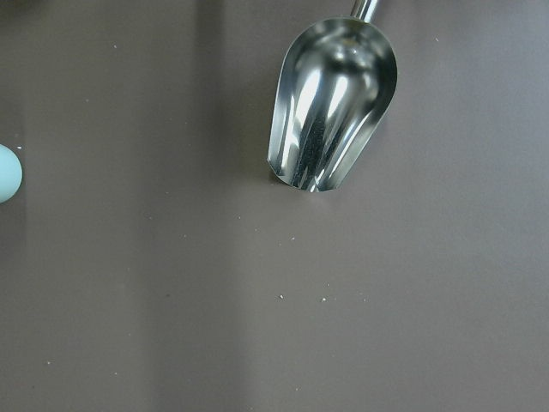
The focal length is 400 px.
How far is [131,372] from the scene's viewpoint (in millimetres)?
374

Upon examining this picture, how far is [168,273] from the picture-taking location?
0.37m

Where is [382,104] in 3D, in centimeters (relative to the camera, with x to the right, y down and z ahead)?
(9.0, -8.5, 33.7)

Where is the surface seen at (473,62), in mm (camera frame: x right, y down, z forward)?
(183, -132, 368)

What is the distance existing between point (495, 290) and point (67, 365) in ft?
1.34

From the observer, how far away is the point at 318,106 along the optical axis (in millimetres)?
345

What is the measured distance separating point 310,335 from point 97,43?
0.34 metres

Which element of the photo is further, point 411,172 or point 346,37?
point 411,172

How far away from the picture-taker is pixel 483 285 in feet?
1.21

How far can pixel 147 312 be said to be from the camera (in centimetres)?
37.4

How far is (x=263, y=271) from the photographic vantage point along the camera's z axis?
0.37m

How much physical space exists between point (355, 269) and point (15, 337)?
1.080 feet

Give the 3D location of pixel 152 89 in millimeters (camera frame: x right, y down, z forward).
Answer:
(-116, -108, 373)

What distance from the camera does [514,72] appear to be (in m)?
0.37

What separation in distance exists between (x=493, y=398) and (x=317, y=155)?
0.28m

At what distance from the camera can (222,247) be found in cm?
37.3

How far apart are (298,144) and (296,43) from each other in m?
0.09

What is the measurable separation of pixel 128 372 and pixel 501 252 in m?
0.37

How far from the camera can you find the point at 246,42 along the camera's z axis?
1.220ft

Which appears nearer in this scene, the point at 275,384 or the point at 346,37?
the point at 346,37

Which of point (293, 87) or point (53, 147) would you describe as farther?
point (53, 147)
